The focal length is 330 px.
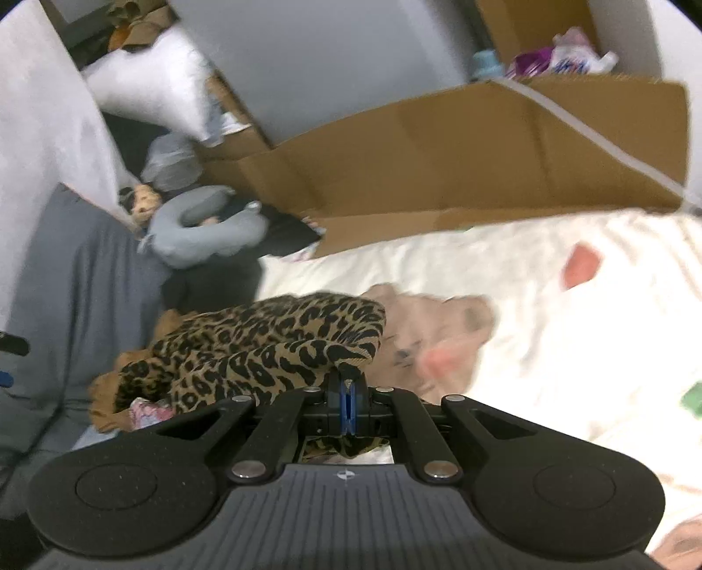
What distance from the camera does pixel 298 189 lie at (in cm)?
73.7

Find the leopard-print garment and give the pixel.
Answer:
[263,347]

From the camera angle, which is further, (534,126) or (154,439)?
(534,126)

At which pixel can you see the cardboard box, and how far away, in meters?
(439, 154), 0.489 meters

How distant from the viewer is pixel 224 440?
6.8 cm

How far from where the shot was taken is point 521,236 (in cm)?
43.0

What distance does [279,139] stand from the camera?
66.9 cm

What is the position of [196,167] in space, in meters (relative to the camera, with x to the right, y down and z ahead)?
(-0.384, -0.329, 0.710)

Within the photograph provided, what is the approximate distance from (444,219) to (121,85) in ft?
2.676

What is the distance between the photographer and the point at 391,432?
0.093 m

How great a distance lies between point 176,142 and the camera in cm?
62.1

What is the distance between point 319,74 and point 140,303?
0.603 meters

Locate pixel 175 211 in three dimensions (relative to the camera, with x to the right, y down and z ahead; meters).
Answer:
(-0.426, -0.212, 0.698)

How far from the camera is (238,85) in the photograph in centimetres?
57.6

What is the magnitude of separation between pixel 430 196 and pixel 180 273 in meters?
0.548

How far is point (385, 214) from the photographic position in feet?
2.179

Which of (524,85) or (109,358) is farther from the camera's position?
(109,358)

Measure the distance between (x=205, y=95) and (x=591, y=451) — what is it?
798mm

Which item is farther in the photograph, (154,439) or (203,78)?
(203,78)
